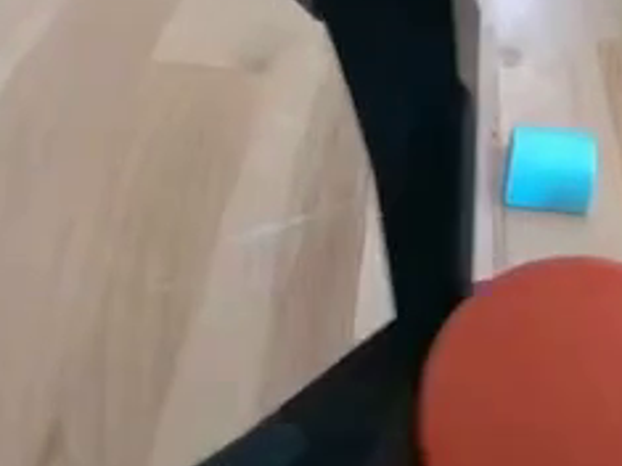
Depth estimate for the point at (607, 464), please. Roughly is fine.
Its depth is about 8 cm.
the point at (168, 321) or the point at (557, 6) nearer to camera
The point at (168, 321), it seems.
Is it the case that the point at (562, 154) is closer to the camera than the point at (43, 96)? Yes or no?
Yes
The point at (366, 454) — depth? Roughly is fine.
7 cm from the camera.
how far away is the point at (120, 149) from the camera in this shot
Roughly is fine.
The depth is 32 cm.
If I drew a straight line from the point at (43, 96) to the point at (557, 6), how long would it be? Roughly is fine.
About 23 cm.
